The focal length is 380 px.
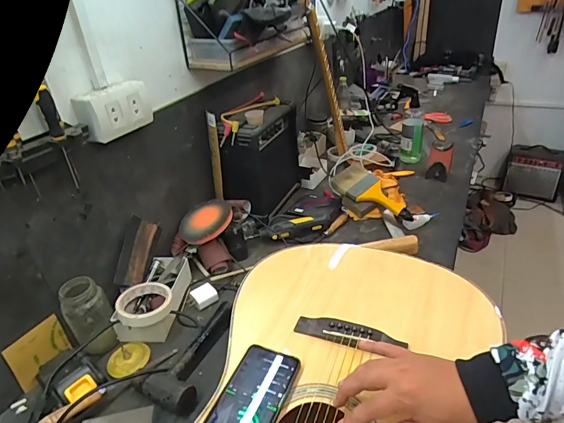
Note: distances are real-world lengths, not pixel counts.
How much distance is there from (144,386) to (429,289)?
0.462 m

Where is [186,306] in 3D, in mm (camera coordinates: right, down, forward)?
(-189, 187, 762)

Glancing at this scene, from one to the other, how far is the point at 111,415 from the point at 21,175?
0.372 meters

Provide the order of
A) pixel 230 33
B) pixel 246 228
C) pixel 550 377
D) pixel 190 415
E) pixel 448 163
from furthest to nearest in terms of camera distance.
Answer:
pixel 448 163
pixel 246 228
pixel 230 33
pixel 190 415
pixel 550 377

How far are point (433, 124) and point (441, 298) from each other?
1.063 meters

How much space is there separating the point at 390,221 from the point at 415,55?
1931mm

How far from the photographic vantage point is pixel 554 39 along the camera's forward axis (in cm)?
192.7

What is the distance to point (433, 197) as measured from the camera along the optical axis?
104.6cm

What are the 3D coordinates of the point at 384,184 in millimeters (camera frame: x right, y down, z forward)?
(279, -73, 1040)

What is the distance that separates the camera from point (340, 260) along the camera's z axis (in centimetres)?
63.9

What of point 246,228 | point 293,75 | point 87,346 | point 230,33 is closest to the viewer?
point 87,346

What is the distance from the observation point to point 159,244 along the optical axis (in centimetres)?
84.1

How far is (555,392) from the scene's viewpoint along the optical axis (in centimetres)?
34.3

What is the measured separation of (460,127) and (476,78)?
756mm

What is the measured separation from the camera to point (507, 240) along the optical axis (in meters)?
2.044

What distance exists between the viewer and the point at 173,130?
2.794ft

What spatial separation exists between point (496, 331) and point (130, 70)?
2.483ft

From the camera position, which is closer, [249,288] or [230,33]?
[249,288]

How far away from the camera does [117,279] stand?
728 millimetres

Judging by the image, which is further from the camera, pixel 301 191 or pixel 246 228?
pixel 301 191

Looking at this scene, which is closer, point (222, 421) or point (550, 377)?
point (550, 377)

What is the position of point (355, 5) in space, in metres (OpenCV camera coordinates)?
(0.361, -1.004, 1.863)

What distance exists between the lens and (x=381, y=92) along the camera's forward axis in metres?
1.821
